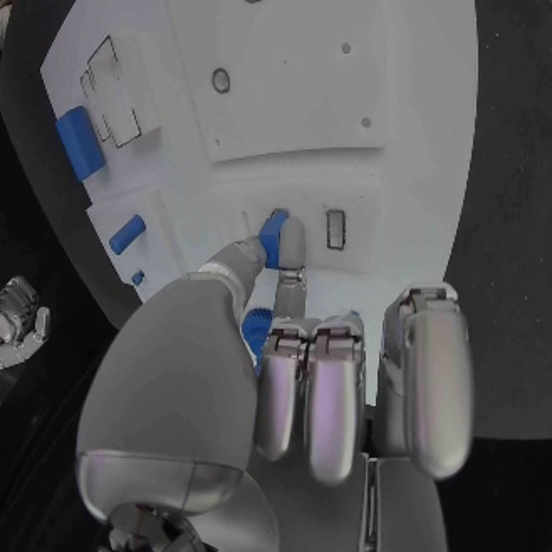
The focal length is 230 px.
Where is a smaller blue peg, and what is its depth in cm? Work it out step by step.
Location: (128, 235)
Opposite edges: (111, 249), (143, 219)
Size in the image = sqrt((143 - 111)^2 + (249 - 219)^2) = 44 px
Real size: about 3.8 cm
Depth = focal length * real size / size in the image = 230 * 3.8 / 44 = 19.9 cm
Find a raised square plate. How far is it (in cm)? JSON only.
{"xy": [281, 46], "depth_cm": 8.6}
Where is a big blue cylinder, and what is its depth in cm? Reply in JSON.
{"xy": [76, 145], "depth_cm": 16.9}
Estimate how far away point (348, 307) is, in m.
0.167
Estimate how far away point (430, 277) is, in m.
0.120
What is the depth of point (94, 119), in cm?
17.5
